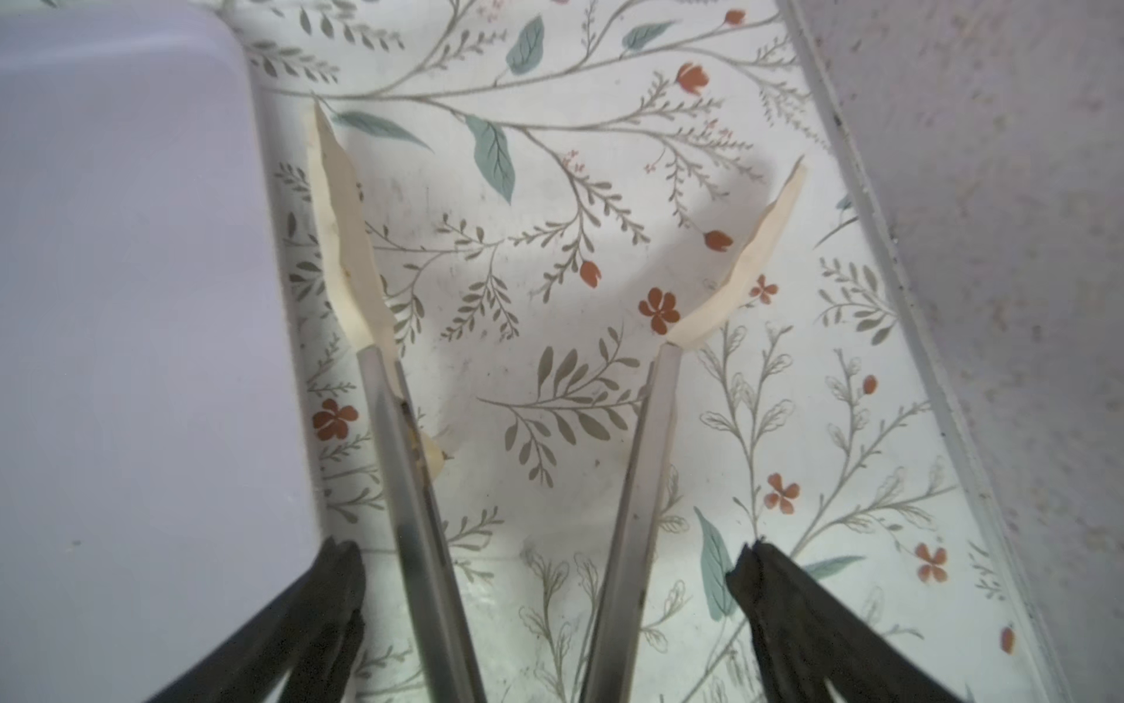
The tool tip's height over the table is 0.046m.
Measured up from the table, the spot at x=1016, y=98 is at 0.020m.
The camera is 0.148m above the table.
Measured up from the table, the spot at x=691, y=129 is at 0.000m.
